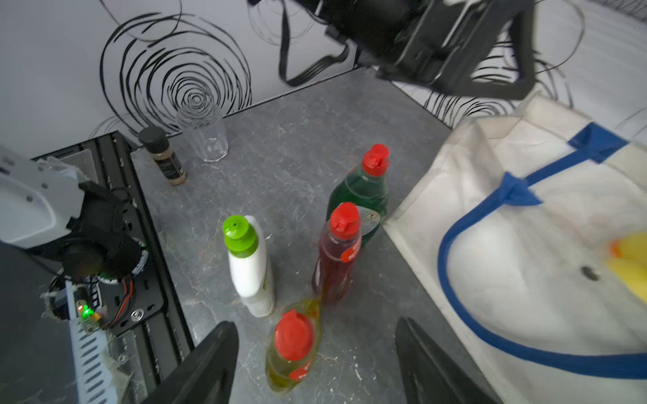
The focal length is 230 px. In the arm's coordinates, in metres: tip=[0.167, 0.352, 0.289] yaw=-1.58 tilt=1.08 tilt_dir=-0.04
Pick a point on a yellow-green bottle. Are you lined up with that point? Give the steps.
Yellow-green bottle: pixel (292, 352)
Spot straight below the gripper: (312, 346)
Gap right in the picture ≈ -0.014 m
Gap up in the picture ≈ -0.003 m
Picture right, in the arm's axes = (cos(yaw), sin(yaw)) = (cos(-1.58), sin(-1.58)) = (-0.009, -1.000)
Picture up, in the arm's axes = (-sin(yaw), cos(yaw)) = (1.000, -0.009)
Move = gap right · picture right + gap up · picture up = -0.014 · (-0.009, -1.000) + (-0.003) · (1.000, -0.009) = (-0.003, 0.014) m
Target = tip + move = (0.167, 0.352) + (-0.003, 0.014) = (0.164, 0.366) m
Length of the move = √((-0.003)² + 0.014²) = 0.014 m
Lined up (within 0.02 m)? 0.014 < 0.02, so yes
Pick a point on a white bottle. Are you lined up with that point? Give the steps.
White bottle: pixel (250, 266)
Spot straight below the gripper: (312, 346)
Gap right in the picture ≈ -0.062 m
Gap up in the picture ≈ 0.067 m
Picture right, in the arm's axes = (cos(yaw), sin(yaw)) = (cos(-1.58), sin(-1.58)) = (-0.009, -1.000)
Picture up, in the arm's axes = (-sin(yaw), cos(yaw)) = (1.000, -0.009)
Move = gap right · picture right + gap up · picture up = -0.062 · (-0.009, -1.000) + 0.067 · (1.000, -0.009) = (0.068, 0.061) m
Target = tip + move = (0.167, 0.352) + (0.068, 0.061) = (0.235, 0.413) m
Length of the move = √(0.068² + 0.061²) = 0.091 m
Lined up (within 0.02 m)? 0.091 ≥ 0.02, so no
